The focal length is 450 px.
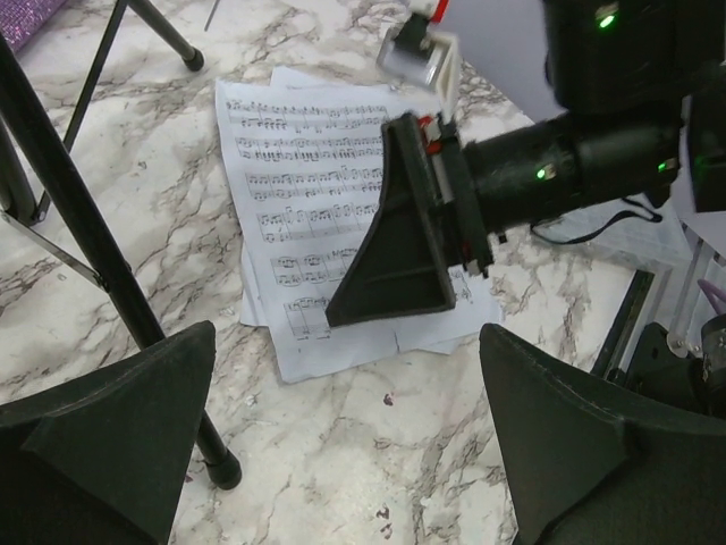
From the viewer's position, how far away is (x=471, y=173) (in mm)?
251

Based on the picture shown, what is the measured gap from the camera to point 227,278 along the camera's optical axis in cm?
34.6

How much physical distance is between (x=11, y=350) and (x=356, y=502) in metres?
0.242

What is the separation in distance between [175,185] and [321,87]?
20.6cm

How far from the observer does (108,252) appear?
0.602ft

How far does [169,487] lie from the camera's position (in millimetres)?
114

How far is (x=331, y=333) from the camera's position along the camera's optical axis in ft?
1.170

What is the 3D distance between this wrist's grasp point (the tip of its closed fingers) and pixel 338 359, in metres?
0.205

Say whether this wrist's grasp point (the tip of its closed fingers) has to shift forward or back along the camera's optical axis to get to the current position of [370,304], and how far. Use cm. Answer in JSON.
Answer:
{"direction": "forward", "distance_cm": 10.8}

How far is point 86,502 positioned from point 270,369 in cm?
24.7

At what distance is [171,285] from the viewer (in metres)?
0.328

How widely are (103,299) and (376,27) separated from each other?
476mm

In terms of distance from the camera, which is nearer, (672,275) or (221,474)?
(221,474)

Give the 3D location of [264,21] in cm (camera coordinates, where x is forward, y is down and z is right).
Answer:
(50.2, -29.2, -11.6)

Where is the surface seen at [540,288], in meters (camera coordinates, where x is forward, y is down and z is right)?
(0.466, 0.011, 0.183)

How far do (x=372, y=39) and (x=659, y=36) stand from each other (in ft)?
1.439

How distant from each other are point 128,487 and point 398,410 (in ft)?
0.888

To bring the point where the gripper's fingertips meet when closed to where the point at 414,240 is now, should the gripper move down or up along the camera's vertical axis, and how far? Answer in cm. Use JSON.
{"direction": "up", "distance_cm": 3.9}

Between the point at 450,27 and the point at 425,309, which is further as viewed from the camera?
the point at 450,27

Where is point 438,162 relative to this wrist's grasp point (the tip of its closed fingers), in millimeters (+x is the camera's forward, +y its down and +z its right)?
(95, -82, 46)

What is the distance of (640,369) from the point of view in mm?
456

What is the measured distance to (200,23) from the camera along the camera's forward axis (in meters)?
0.463

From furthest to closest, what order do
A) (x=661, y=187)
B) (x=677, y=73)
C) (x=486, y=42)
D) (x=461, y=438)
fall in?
1. (x=486, y=42)
2. (x=461, y=438)
3. (x=661, y=187)
4. (x=677, y=73)

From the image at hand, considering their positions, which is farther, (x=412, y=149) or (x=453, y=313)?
(x=453, y=313)

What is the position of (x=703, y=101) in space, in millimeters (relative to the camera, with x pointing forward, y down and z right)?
(203, -82, 156)

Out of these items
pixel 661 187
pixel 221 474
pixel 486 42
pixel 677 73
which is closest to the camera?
pixel 677 73

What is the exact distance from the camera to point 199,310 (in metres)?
0.327
